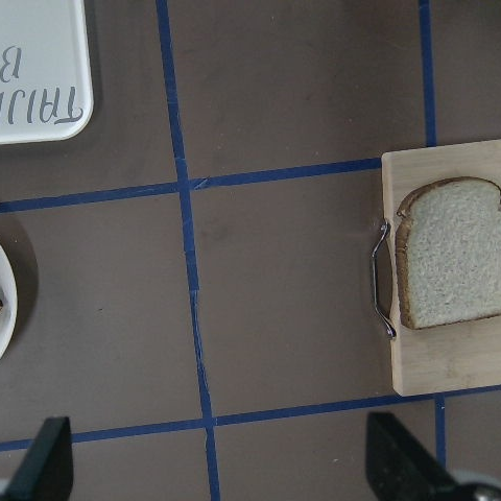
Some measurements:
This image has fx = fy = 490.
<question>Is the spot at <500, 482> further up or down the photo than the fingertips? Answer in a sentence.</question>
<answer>The spot at <500, 482> is further down in the photo.</answer>
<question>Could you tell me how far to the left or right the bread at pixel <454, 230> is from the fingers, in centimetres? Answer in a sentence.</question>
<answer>Centering the tool tip on the bread at pixel <454, 230> calls for a sideways translation of 23.8 cm to the right.</answer>
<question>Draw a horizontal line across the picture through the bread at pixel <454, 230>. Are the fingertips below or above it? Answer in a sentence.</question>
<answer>In the picture, the fingertips are below the bread at pixel <454, 230>.</answer>
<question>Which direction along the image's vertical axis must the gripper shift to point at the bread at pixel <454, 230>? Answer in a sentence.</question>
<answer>In the gripper's camera frame, the direction toward the bread at pixel <454, 230> is up.</answer>
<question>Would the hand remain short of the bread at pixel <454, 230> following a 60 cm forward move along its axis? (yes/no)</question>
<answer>no</answer>
